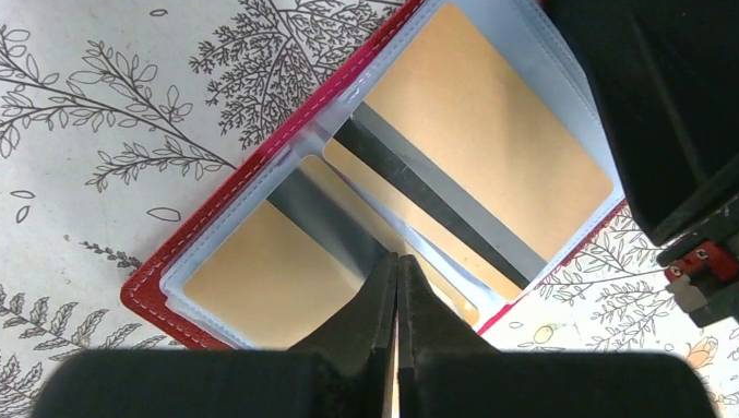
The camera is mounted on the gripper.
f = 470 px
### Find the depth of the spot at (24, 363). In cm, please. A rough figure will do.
14 centimetres

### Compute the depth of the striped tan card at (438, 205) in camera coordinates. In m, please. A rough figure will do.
0.15 metres

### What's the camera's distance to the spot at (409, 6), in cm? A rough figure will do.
13 centimetres

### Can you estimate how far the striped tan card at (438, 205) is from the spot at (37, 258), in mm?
114 millimetres

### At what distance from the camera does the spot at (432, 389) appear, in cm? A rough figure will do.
3 centimetres

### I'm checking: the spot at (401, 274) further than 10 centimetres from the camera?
yep

